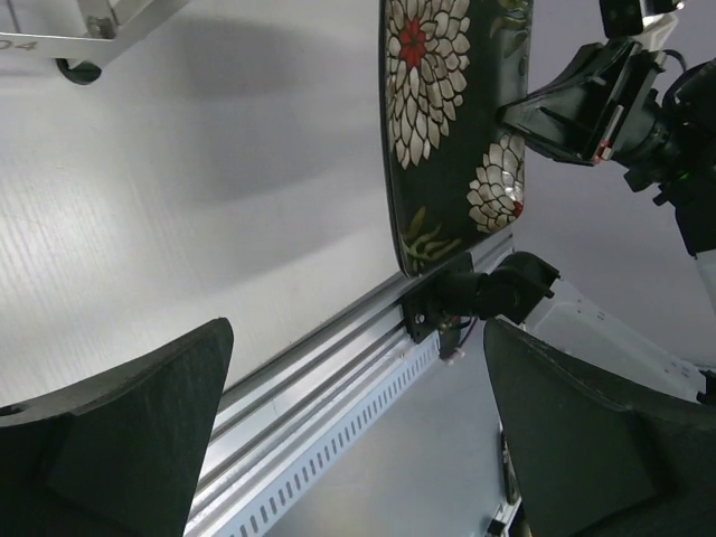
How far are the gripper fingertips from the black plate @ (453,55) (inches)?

8.5 inches

